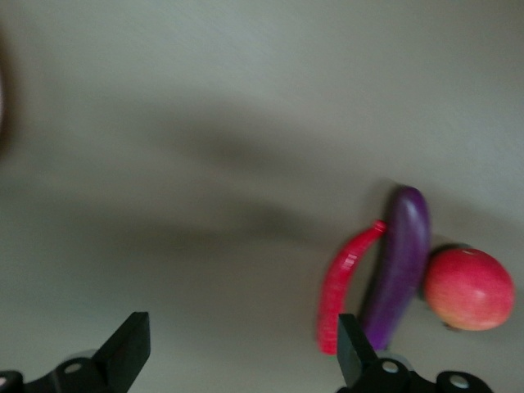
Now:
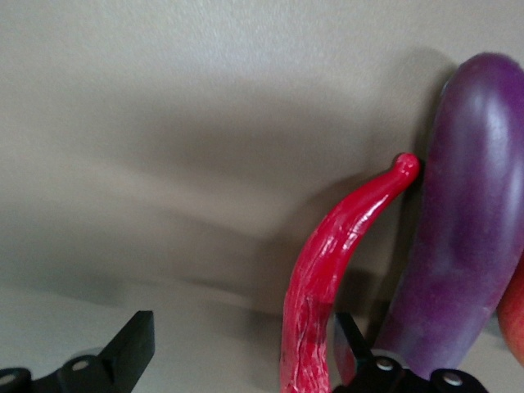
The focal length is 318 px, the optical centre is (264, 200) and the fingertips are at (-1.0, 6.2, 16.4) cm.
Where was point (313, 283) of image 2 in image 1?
[337, 280]
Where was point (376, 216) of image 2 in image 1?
[366, 249]
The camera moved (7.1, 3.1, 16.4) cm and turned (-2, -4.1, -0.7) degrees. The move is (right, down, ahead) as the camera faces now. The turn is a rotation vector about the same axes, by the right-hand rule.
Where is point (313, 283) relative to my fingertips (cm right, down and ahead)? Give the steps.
Match in image 1: (337, 280)
Lens distortion: small
With the camera's turn undone = (337, 280) rotated by (2, 4.1, 0.7) degrees = (360, 271)
Parallax in x = 360 - 313 = 47 px
Pixels from centre = 360 - 264 = 96 px
Depth = (focal length * move right - pixels from centre * move ahead) / parallax = (318 * 7.1 - 96 * 16.4) / 47 = (2257.8 - 1574.4) / 47 = 683.4 / 47 = 14.5 cm
Right of the camera = (x - centre x) * depth / focal length = (313 - 264) * 14.5 / 318 = 2.2 cm
Down from the camera = (y - centre y) * depth / focal length = (283 - 200) * 14.5 / 318 = 3.8 cm
Offset = (right, down, depth) - fingertips = (2.2, 3.8, 14.5) - (-1.0, 6.2, 16.4) = (3.2, -2.4, -1.9) cm
If I closed now, would that point be between the fingertips? no
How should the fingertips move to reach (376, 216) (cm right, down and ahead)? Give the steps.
Match in image 1: (366, 249)
Lens distortion: small
With the camera's turn undone = (366, 249) rotated by (2, 4.1, 0.7) degrees = (391, 240)
Parallax in y = 240 - 216 = 24 px
Pixels from centre = 240 - 200 = 40 px
Depth = (focal length * move down - pixels from centre * move ahead) / parallax = (318 * 3.1 - 40 * 16.4) / 24 = (985.8 - 656) / 24 = 329.8 / 24 = 13.7 cm
Right of the camera = (x - centre x) * depth / focal length = (376 - 264) * 13.7 / 318 = 4.8 cm
Down from the camera = (y - centre y) * depth / focal length = (216 - 200) * 13.7 / 318 = 0.7 cm
Offset = (right, down, depth) - fingertips = (4.8, 0.7, 13.7) - (-1.0, 6.2, 16.4) = (5.8, -5.5, -2.7) cm
If I closed now, would that point be between the fingertips? no
